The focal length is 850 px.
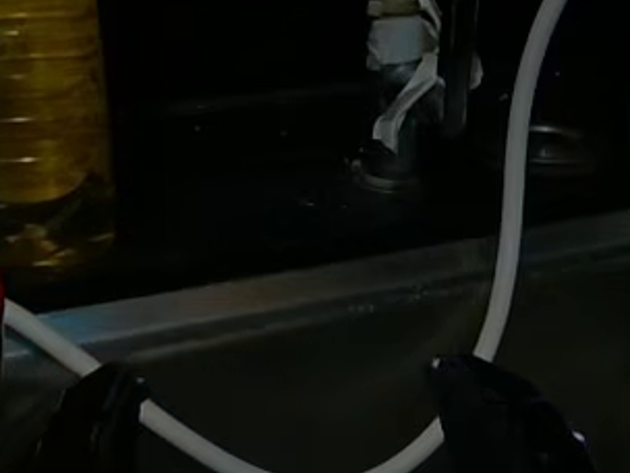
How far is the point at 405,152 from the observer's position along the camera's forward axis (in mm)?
484

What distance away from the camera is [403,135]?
1.528 ft

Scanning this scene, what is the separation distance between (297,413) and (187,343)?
0.080 m

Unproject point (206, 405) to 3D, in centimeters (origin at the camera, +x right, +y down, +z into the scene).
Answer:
(-5.7, 8.8, 43.5)

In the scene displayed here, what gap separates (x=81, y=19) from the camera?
40.0 cm

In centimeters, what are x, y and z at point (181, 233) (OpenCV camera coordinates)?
(-7.4, -0.2, 46.3)

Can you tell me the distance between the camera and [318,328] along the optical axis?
0.448 metres

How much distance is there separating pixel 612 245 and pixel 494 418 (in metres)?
0.445

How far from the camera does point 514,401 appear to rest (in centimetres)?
9.4

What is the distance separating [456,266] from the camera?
0.481 metres

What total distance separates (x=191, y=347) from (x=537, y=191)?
22.9 cm

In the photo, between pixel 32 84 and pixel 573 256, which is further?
pixel 573 256

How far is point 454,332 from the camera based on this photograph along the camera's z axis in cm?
48.4

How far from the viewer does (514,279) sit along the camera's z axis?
47.8 centimetres

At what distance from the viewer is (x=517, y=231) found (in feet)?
1.549

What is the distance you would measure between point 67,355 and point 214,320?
0.079 meters

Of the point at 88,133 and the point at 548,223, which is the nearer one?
the point at 88,133

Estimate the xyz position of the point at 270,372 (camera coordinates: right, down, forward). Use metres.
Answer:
(-0.024, 0.072, 0.445)

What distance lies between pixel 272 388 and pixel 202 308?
0.060 m

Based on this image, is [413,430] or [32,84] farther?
[413,430]

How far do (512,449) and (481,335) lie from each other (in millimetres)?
394
